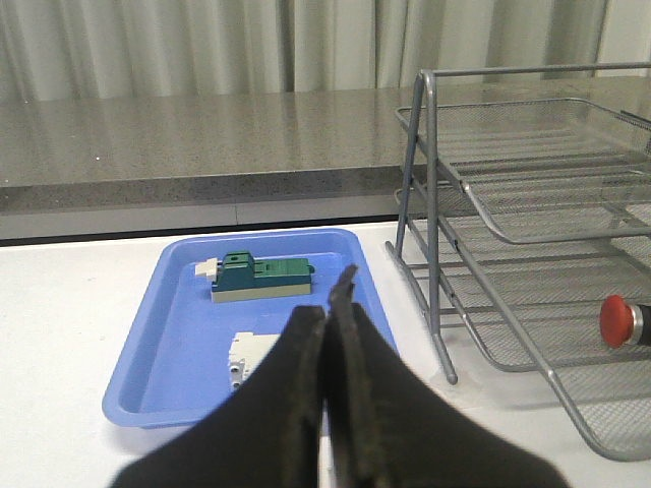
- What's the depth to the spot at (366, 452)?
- 2.5 inches
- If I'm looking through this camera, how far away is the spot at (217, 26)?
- 45.5 inches
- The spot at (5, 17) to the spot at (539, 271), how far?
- 49.1 inches
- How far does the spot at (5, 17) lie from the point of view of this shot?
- 45.2 inches
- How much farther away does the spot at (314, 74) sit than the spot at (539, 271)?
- 25.7 inches
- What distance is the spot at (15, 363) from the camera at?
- 20.5 inches
